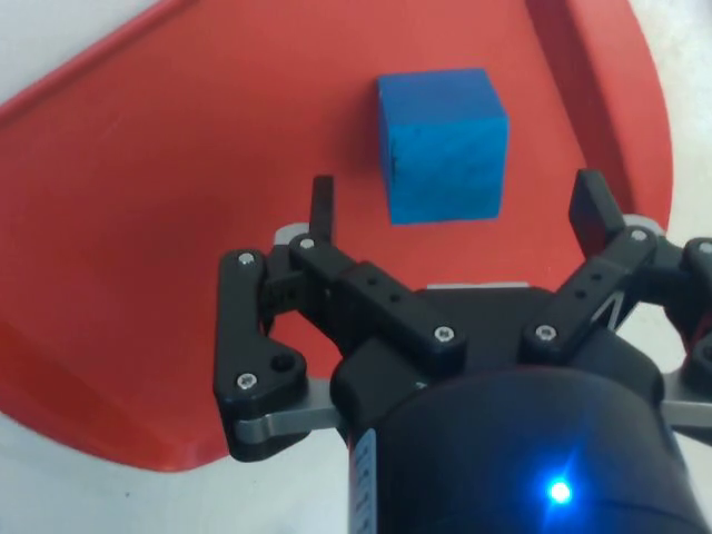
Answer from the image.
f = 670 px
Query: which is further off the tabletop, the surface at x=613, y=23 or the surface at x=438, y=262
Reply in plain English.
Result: The surface at x=613, y=23 is higher.
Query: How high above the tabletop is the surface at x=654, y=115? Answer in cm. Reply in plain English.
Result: It's 3.0 cm up.
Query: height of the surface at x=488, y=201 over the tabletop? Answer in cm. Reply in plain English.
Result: It's 8.4 cm up.
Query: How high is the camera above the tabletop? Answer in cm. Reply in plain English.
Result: It's 29.1 cm up.
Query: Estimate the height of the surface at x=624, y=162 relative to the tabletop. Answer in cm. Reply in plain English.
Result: Its height is 2.2 cm.
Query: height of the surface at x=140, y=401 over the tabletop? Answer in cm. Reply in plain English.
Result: Its height is 0.0 cm.
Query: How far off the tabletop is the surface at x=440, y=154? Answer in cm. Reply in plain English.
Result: Its height is 8.3 cm.
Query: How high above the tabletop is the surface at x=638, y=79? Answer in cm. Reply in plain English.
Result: It's 2.9 cm up.
